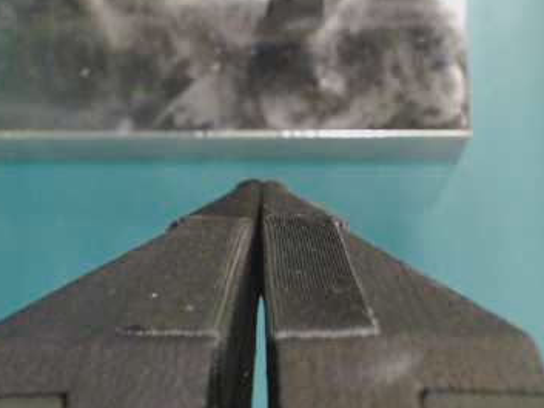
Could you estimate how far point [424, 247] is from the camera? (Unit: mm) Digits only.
291
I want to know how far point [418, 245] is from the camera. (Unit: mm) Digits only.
291
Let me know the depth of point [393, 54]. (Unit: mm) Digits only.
285
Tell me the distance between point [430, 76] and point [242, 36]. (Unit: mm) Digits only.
56
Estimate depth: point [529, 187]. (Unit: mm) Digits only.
295
